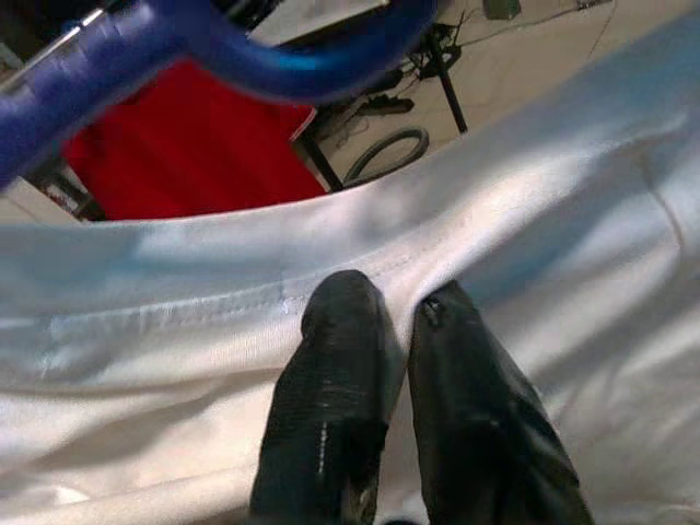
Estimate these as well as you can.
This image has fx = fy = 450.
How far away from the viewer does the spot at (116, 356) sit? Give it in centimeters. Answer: ~10.3 cm.
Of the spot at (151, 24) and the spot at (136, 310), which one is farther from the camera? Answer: The spot at (136, 310).
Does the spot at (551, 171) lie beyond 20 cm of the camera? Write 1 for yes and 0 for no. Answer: 0
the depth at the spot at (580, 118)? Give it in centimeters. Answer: ~9.7 cm.
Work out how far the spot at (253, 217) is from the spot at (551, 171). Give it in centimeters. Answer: ~6.8 cm.
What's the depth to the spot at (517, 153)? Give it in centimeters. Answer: ~9.7 cm.
